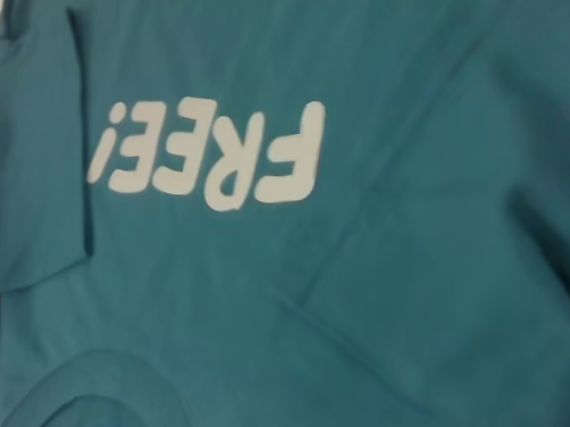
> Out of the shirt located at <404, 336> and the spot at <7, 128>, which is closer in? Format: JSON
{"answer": "shirt located at <404, 336>"}
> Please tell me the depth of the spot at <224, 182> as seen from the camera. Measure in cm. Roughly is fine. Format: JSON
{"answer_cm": 34}
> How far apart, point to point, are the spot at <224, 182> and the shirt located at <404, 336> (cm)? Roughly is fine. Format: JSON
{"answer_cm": 13}
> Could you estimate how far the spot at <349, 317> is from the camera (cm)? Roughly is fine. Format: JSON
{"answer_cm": 27}
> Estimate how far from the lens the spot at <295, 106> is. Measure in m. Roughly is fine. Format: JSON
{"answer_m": 0.33}
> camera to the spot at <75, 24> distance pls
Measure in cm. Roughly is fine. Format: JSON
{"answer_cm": 48}
